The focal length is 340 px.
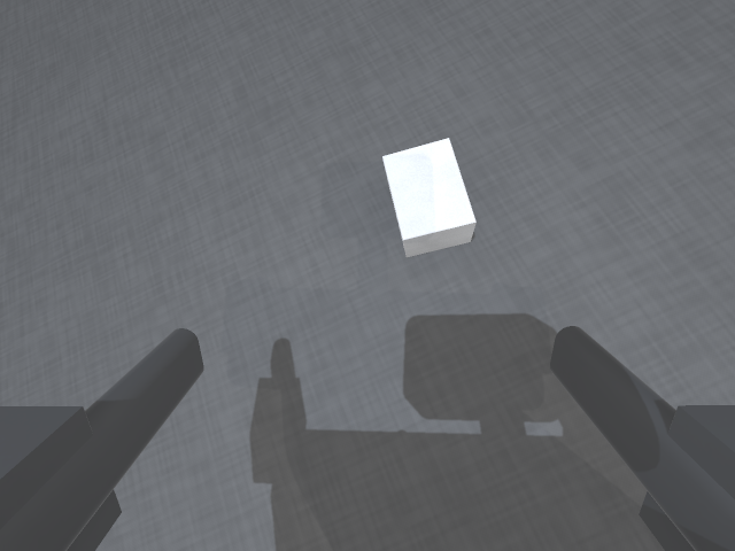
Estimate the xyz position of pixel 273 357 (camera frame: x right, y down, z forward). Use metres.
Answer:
(-0.047, 0.041, 0.173)

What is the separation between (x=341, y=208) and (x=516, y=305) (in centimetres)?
10.2

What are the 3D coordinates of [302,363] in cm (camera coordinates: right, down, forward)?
(-3.2, 4.3, 17.0)

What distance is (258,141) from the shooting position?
8.35 inches

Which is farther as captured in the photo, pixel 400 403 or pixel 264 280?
pixel 264 280

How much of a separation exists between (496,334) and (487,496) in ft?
0.218

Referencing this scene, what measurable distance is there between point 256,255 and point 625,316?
0.594ft

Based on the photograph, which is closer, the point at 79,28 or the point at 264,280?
the point at 264,280

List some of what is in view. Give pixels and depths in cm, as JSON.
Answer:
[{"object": "block", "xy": [430, 198], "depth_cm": 15.5}]

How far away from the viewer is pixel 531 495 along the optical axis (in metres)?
0.139

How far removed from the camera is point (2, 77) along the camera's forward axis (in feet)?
0.904

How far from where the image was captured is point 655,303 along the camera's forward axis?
0.150 metres

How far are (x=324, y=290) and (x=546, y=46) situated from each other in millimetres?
186

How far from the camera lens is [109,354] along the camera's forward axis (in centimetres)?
19.0

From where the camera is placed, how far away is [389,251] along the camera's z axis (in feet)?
0.582

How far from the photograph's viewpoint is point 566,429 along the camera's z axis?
14.3 centimetres

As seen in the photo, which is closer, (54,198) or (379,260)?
(379,260)

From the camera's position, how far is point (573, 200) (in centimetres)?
16.8
